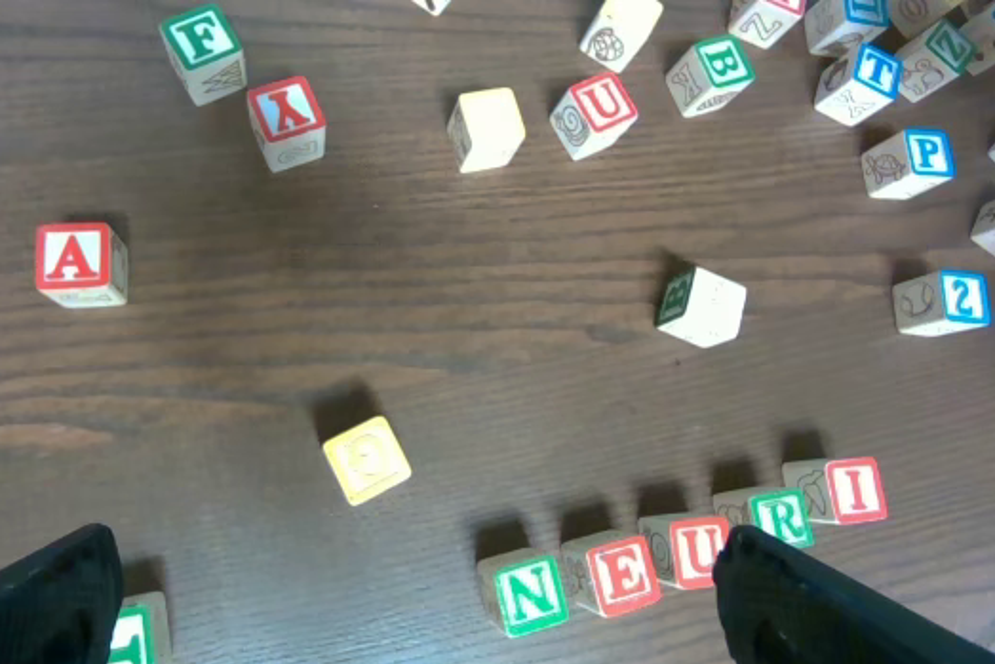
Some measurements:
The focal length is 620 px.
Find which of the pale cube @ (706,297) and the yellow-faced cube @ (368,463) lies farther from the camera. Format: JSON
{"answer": "pale cube"}
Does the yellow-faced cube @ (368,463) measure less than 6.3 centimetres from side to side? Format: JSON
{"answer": true}
